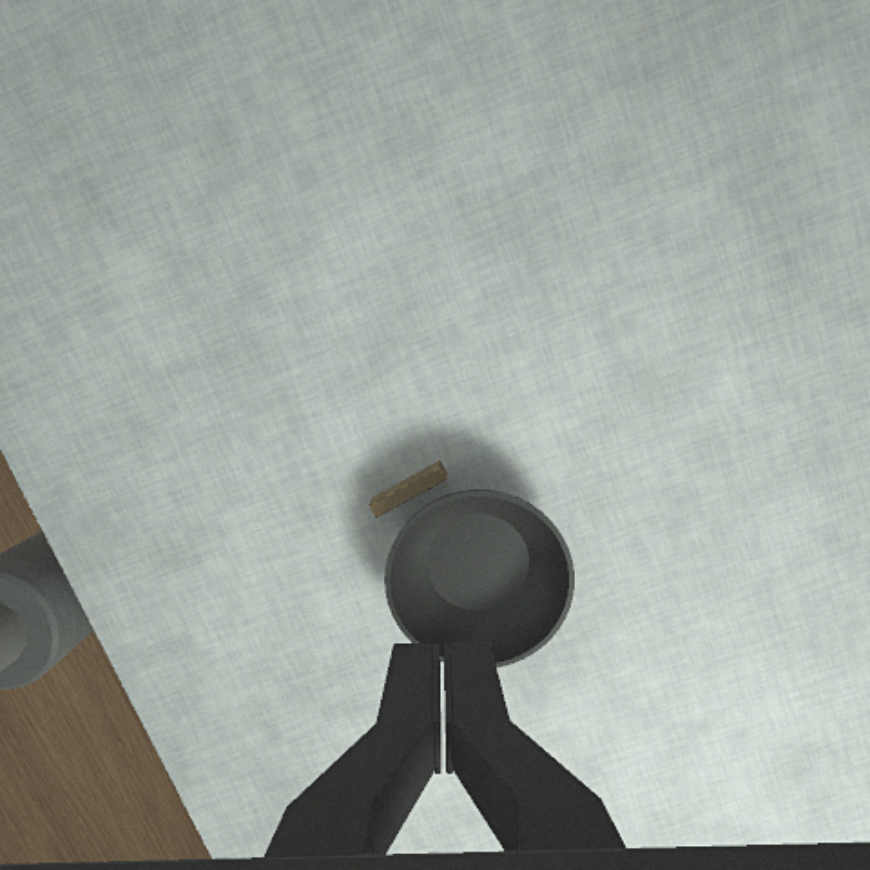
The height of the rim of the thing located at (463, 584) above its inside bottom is 33 mm.
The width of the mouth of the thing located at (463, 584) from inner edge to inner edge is 115 mm.
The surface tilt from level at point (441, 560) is 0°.
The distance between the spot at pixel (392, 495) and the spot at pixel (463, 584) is 84 mm.
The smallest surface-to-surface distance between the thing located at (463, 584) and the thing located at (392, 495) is 9 mm.
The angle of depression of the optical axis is 79°.
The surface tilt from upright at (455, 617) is 51°.
